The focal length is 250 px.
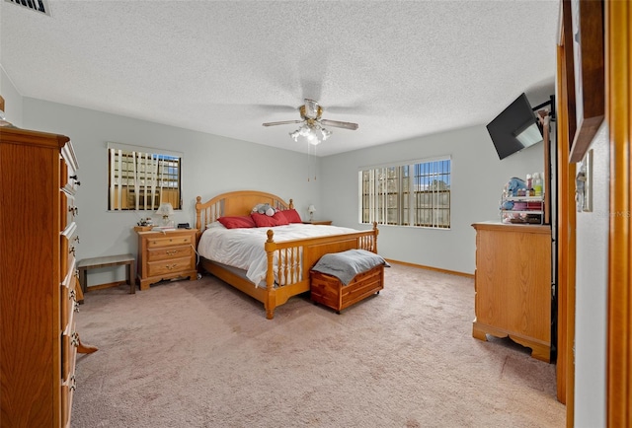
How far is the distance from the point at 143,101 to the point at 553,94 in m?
4.85

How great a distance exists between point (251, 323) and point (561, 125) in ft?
9.20

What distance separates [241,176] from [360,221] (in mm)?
2815

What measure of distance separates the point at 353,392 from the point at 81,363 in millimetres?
2001

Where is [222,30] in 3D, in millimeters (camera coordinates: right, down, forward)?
(-696, -1374, 1871)

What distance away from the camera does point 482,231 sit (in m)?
2.18

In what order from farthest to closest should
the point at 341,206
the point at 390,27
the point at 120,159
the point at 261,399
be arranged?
1. the point at 341,206
2. the point at 120,159
3. the point at 390,27
4. the point at 261,399

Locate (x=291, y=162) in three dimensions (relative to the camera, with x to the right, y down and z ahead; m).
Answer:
(-0.58, -1.24, 5.98)

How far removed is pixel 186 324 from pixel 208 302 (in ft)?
1.94

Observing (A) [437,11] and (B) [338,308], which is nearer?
(A) [437,11]

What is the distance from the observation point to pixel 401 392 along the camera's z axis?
1598 millimetres

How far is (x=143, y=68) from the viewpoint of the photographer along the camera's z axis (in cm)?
240

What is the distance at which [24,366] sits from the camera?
3.10 ft

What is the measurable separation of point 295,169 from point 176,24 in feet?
14.1

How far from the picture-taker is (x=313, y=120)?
316cm

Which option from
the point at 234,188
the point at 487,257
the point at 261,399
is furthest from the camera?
the point at 234,188

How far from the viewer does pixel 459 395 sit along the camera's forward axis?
157 cm

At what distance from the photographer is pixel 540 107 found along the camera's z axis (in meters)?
2.76

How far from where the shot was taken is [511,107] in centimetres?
281

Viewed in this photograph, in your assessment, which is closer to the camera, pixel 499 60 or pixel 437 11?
pixel 437 11

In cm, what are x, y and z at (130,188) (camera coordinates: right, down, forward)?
(-281, -38, 381)

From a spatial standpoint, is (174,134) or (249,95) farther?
(174,134)

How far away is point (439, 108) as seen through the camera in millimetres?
3324
